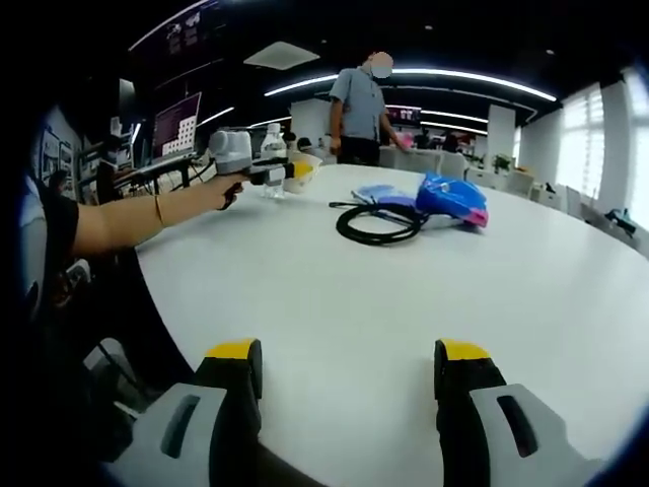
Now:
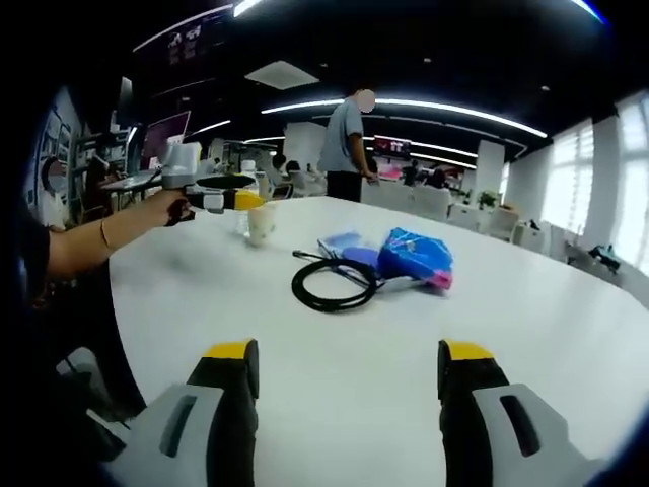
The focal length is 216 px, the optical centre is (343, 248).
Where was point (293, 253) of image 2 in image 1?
[329, 204]
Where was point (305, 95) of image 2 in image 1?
[307, 73]
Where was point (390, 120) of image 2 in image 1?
[398, 89]
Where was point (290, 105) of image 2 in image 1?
[293, 84]
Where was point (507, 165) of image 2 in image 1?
[518, 130]
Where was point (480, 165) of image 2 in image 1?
[491, 130]
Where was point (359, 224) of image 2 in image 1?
[387, 180]
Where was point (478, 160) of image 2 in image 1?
[489, 125]
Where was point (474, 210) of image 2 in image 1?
[489, 174]
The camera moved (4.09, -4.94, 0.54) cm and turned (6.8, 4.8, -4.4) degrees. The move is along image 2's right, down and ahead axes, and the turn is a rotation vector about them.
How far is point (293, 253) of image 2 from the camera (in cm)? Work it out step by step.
Match in image 1: (329, 204)
Lens distortion: small
With the camera's turn undone = (329, 204) rotated by (-6.8, -4.8, 4.4) degrees = (314, 228)
Shift in y = 228 - 253 = -25 px
Pixels from centre = 228 - 248 = -20 px
Depth = (focal length × move down - pixels from centre × move ahead) / shift = (216 × (-4.94) - (-20) × 0.54) / (-25) = (-1067.04 - (-10.8)) / (-25) = -1056.24 / (-25) = 42.2 cm
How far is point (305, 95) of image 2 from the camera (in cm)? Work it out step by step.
Match in image 1: (307, 73)
Lens distortion: too large to triangulate
Depth by eye ≈ 397.1 cm
